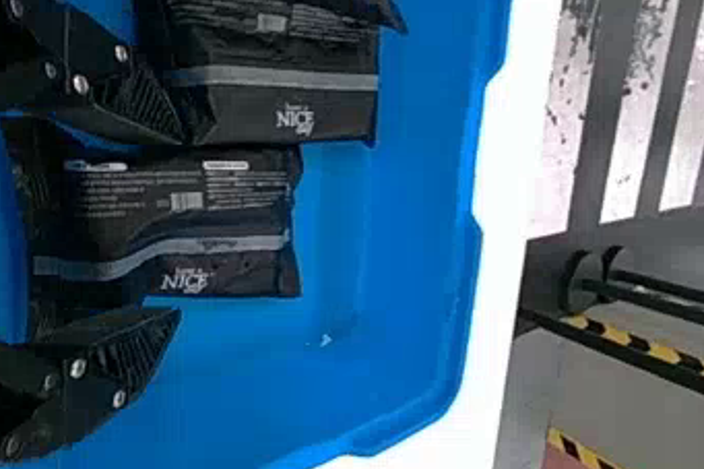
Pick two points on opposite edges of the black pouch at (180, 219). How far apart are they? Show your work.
Actual size ≈ 11.2 cm
Endpoints: (25, 219), (290, 219)
Apparent size = 290 − 25 = 265 px
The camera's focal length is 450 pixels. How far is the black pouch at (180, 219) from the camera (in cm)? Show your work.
Distance from the camera = focal length × actual size ÷ apparent size = 450 × 11.2 ÷ 265 = 19.0 cm
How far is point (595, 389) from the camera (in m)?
2.137
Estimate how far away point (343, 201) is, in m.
0.284
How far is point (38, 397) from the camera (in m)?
0.111
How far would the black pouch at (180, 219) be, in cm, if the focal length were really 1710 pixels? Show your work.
Distance from the camera = focal length × actual size ÷ apparent size = 1710 × 11.2 ÷ 265 = 72.3 cm
